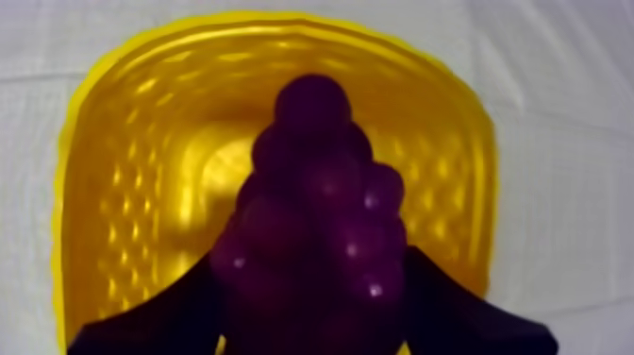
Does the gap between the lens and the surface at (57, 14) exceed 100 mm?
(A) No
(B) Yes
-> (B)
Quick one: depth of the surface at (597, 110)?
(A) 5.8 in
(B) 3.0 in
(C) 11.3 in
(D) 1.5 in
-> (C)
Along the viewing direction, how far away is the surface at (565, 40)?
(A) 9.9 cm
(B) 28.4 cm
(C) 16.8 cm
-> (B)
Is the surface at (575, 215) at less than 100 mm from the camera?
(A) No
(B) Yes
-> (A)
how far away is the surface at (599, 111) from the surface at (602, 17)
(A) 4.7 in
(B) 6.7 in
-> (A)
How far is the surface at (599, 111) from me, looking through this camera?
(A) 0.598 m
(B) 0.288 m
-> (B)
